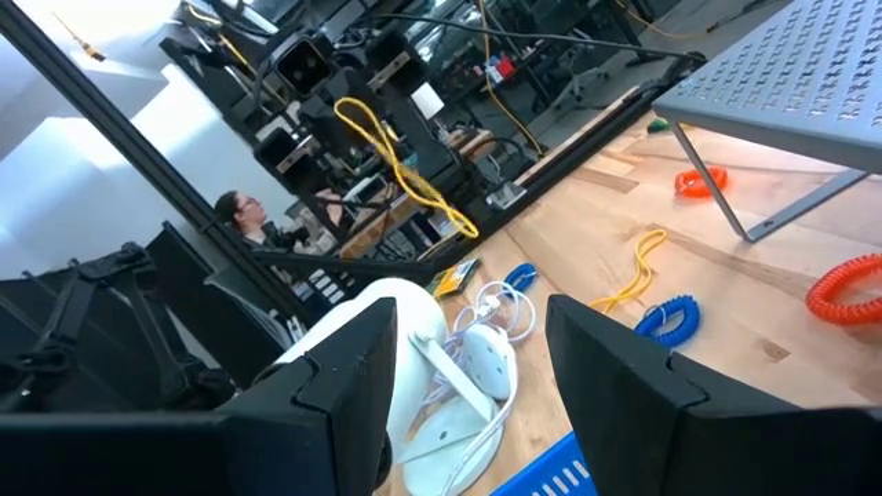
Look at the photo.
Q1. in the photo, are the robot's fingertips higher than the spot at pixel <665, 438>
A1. yes

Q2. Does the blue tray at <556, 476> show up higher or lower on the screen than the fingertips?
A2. lower

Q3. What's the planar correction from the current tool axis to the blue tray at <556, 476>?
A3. right: 5.3 centimetres / down: 14.9 centimetres

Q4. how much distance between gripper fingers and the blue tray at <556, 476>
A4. 18.3 centimetres

